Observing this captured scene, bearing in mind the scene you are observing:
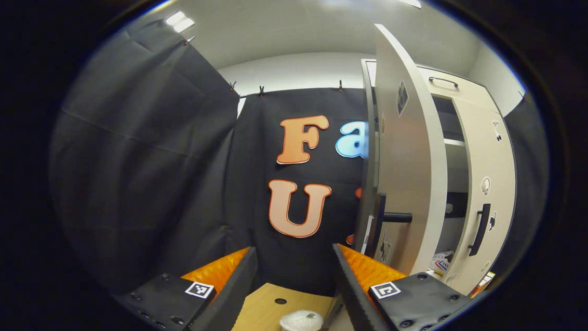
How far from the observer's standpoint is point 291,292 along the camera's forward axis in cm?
67.7

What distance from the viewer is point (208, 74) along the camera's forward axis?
2.578ft

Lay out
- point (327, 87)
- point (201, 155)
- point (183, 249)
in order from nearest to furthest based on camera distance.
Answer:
point (183, 249)
point (201, 155)
point (327, 87)

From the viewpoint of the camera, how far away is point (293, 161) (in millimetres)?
943

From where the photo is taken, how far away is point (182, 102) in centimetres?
63.2

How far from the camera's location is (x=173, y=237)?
53.4 cm

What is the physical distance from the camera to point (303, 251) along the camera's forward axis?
2.596 feet

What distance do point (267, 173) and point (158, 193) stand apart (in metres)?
0.61

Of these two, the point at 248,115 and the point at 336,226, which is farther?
the point at 248,115

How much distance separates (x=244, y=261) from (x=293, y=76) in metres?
1.48

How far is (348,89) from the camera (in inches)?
39.23

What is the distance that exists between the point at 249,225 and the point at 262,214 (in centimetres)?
11.0

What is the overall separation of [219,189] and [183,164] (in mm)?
262

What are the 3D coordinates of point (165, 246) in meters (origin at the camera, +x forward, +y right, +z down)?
(0.480, -0.568, 0.391)

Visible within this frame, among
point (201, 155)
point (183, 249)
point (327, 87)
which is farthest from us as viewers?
point (327, 87)

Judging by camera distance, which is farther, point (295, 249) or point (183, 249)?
point (295, 249)

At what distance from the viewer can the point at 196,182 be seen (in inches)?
29.04

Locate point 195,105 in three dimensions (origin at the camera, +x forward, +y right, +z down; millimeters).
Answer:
(727, -527, -373)

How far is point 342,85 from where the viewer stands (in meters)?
1.05

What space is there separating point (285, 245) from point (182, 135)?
2.769 feet

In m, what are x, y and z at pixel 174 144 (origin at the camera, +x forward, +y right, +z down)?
(0.608, -0.542, -0.113)

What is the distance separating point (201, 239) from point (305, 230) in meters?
0.56
